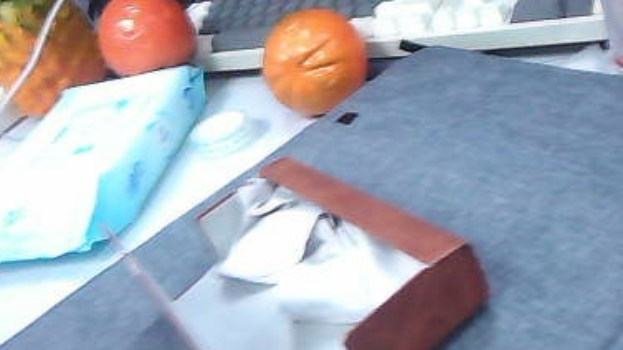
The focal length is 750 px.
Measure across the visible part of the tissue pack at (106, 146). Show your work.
Actual size ≈ 20.5 cm
Edge pixels: (2, 262), (179, 66)
Apparent size = sqrt((179 - 2)^2 + (262 - 66)^2) = 264 px
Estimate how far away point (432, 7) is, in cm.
57.3
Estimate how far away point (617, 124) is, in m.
0.373
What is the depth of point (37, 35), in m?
0.671
